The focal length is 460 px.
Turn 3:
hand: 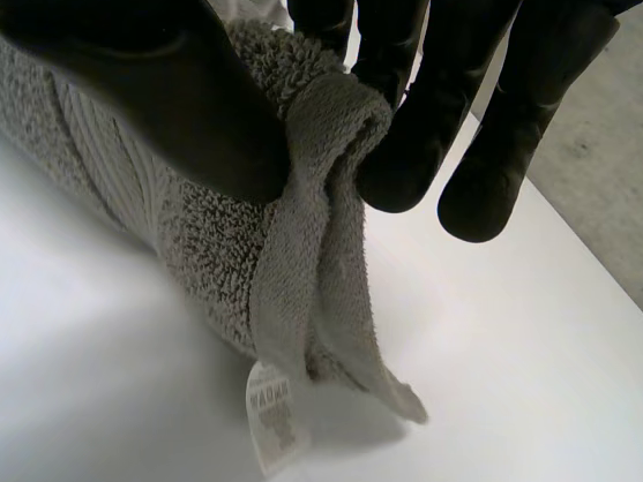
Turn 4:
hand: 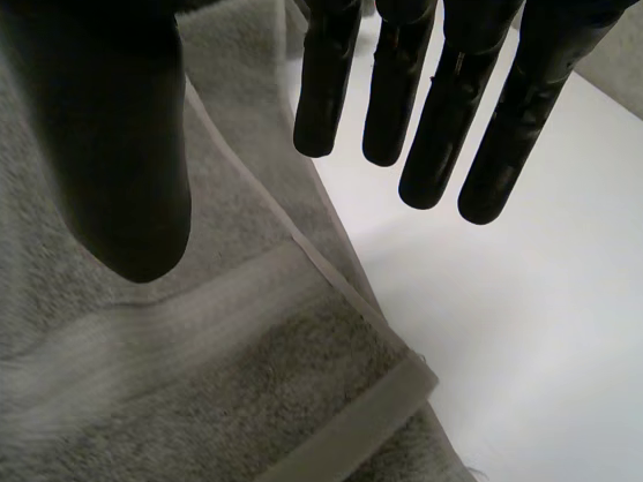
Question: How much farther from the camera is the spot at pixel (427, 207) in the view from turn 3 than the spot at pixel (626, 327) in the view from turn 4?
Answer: 4.2 in.

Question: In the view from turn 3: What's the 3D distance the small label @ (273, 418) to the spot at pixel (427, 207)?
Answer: 10.0 in.

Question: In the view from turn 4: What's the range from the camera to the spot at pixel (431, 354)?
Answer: 9.5 in.

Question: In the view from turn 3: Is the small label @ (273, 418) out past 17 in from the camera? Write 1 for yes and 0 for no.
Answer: 0

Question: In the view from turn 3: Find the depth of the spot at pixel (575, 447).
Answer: 12.0 in.

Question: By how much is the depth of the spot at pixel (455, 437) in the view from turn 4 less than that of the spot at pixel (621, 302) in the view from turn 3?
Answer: 12.3 in.

